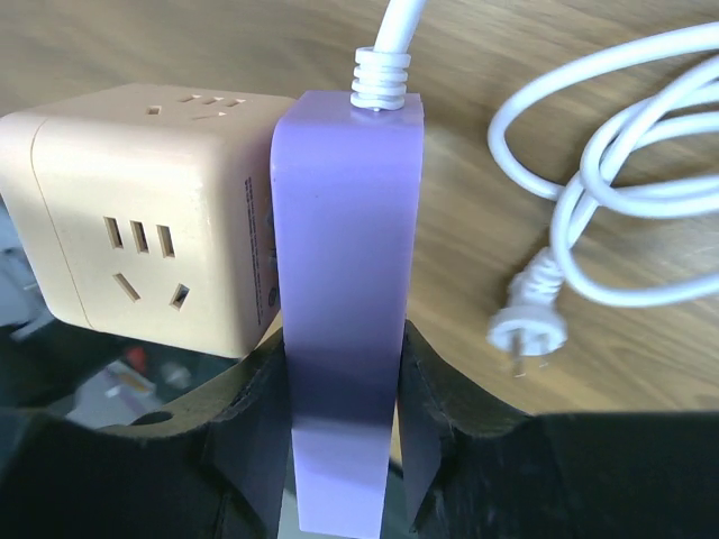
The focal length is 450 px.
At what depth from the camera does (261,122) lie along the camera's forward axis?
100mm

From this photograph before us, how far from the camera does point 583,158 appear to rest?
0.564 feet

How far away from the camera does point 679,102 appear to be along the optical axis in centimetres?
15.7

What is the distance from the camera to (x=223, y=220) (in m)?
0.09

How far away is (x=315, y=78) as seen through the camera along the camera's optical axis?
8.68 inches

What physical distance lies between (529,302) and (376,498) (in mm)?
113

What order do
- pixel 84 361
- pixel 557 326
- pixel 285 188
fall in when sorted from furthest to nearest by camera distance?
pixel 84 361
pixel 557 326
pixel 285 188

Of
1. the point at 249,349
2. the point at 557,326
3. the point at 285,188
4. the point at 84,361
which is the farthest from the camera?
the point at 84,361

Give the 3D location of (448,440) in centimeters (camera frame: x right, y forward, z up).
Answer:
(1.2, 6.1, -2.3)

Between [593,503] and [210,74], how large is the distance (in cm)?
26.9

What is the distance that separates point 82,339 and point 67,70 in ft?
0.70

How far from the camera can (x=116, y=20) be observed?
0.838 feet

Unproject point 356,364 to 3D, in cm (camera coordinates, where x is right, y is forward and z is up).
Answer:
(-0.1, 11.4, -2.4)

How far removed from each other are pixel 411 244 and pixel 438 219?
0.14 m

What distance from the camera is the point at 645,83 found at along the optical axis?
0.543 ft

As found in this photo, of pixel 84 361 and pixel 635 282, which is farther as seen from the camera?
pixel 84 361

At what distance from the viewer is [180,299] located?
106 millimetres

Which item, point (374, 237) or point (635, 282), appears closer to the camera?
point (374, 237)

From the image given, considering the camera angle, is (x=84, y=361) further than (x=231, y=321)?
Yes

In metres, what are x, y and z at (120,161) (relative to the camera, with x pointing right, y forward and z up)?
(-0.048, 0.087, 0.022)

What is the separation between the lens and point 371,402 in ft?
0.40

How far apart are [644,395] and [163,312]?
0.24m

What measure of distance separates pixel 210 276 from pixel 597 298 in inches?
6.43
